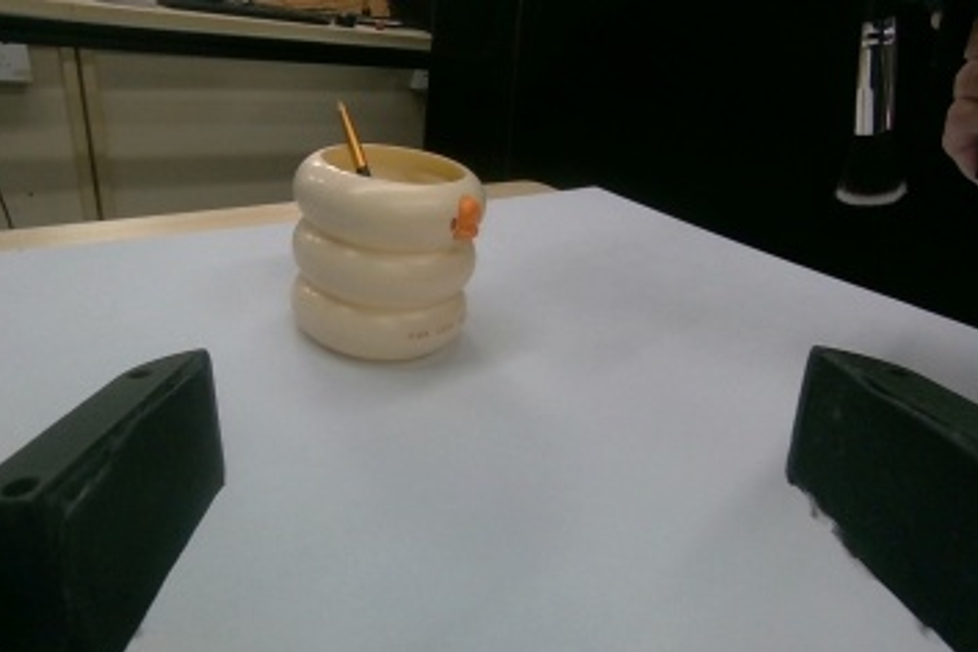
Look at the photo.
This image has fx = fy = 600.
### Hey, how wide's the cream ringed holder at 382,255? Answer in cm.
around 9.6cm

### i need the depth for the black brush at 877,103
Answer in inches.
around 10.0in

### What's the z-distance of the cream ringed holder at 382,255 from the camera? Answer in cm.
around 29.6cm

